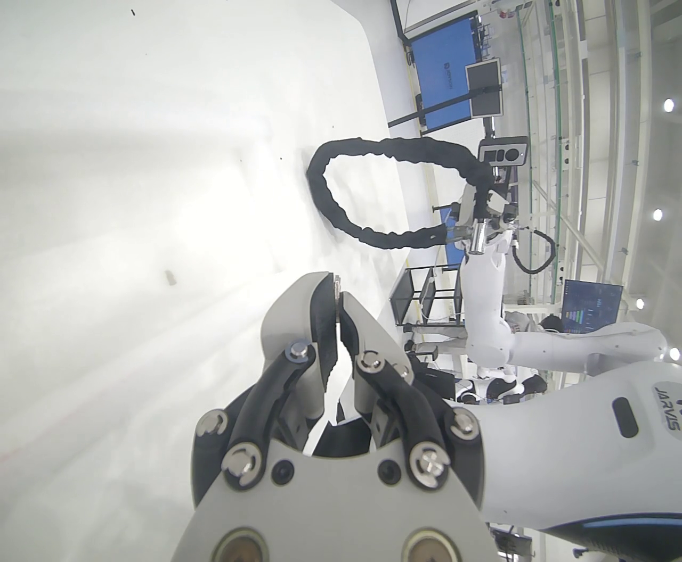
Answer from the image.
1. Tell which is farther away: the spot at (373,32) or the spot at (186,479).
The spot at (373,32)
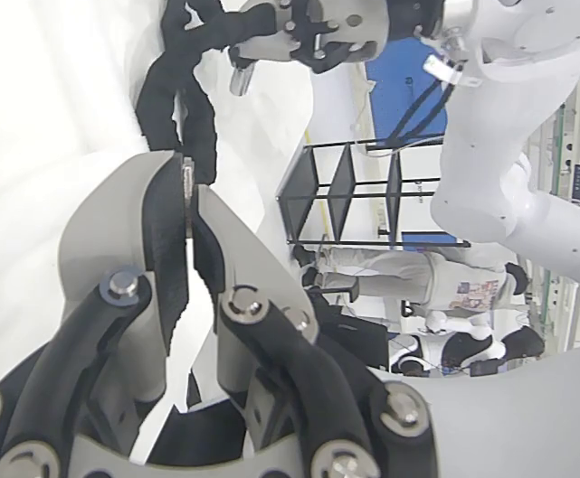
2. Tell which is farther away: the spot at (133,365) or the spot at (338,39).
The spot at (338,39)
